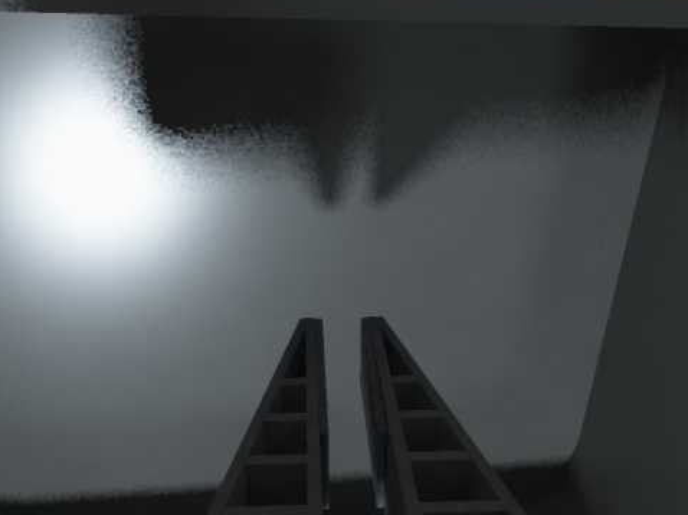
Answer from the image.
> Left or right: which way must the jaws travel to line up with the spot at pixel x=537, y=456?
right
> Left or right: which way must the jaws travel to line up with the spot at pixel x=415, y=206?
right
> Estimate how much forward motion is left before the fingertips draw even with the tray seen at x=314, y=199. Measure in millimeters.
about 45 mm
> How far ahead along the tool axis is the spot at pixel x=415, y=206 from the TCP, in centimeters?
about 4.8 cm
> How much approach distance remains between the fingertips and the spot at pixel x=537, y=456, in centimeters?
about 5.6 cm
